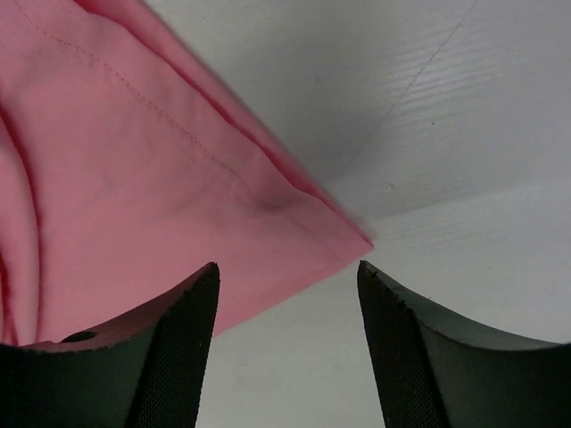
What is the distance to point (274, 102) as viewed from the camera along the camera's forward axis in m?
0.13

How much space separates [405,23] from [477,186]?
7.7cm

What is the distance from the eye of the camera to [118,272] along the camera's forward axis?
0.19 m

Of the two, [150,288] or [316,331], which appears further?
[316,331]

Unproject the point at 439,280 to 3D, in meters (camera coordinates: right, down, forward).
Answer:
(0.080, 0.033, 0.190)

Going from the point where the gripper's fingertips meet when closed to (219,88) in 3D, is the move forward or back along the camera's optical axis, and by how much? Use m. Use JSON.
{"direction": "back", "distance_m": 0.018}

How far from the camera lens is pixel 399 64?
0.12 m

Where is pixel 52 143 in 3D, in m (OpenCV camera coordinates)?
(-0.102, -0.032, 0.147)

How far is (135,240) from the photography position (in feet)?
0.59

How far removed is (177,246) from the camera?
0.593ft

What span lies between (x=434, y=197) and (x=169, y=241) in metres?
0.13

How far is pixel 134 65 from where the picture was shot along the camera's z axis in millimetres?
126

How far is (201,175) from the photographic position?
0.15 m

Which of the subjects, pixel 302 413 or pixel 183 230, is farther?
pixel 302 413

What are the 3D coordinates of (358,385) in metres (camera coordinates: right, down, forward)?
(0.049, 0.125, 0.262)

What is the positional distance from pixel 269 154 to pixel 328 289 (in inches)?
3.46

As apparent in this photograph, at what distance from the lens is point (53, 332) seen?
232 mm

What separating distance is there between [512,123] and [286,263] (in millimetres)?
119

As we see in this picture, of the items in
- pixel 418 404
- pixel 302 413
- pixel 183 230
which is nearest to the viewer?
pixel 418 404

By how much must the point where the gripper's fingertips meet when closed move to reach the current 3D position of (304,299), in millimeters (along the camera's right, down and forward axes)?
(8, 28, 54)

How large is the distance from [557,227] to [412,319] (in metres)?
0.12

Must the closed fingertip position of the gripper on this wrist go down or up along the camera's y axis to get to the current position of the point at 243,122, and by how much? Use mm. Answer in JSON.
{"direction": "up", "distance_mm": 56}

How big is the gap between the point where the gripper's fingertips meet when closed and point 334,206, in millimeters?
34

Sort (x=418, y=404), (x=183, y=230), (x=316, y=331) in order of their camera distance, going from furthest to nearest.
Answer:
(x=316, y=331) → (x=183, y=230) → (x=418, y=404)

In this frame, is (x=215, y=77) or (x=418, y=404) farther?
(x=215, y=77)

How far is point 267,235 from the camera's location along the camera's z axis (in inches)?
6.86
